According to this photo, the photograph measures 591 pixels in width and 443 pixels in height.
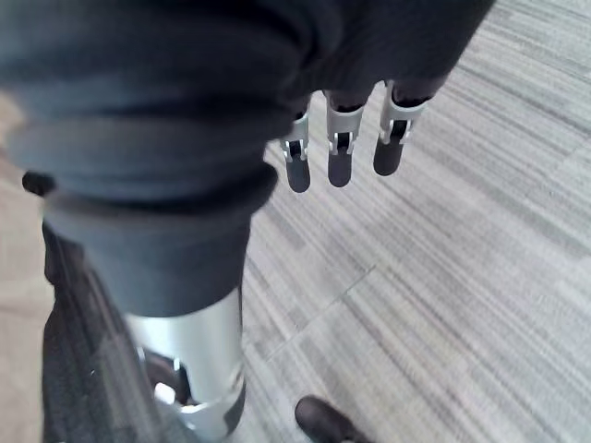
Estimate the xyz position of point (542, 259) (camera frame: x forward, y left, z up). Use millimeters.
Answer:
(490, -439, -41)

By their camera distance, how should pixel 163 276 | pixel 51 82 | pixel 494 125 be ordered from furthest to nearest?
pixel 494 125
pixel 163 276
pixel 51 82

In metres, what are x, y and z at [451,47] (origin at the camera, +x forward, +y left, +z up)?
(0.082, -0.048, 0.053)

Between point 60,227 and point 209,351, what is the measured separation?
55 mm

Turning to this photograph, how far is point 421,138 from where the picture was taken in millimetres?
647

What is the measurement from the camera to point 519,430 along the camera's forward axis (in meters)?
0.413

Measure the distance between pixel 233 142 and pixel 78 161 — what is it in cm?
3.0

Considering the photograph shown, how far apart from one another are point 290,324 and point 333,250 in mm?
172

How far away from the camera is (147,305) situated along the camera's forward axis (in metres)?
0.078

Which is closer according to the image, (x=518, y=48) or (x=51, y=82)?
(x=51, y=82)

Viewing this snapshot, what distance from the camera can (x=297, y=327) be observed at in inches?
22.13

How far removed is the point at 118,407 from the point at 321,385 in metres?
0.423

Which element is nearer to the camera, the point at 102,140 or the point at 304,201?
the point at 102,140

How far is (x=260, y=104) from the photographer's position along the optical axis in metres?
0.067

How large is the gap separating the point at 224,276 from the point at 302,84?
59mm

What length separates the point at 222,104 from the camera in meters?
0.061

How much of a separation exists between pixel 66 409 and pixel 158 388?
0.751 m

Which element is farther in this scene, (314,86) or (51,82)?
(314,86)

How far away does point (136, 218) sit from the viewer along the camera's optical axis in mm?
64

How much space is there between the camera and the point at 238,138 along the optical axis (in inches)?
2.56

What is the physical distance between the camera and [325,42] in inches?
2.63

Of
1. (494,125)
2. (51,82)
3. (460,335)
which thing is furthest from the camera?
(494,125)

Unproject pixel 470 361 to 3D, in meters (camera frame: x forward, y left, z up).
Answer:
(0.465, -0.300, -0.200)
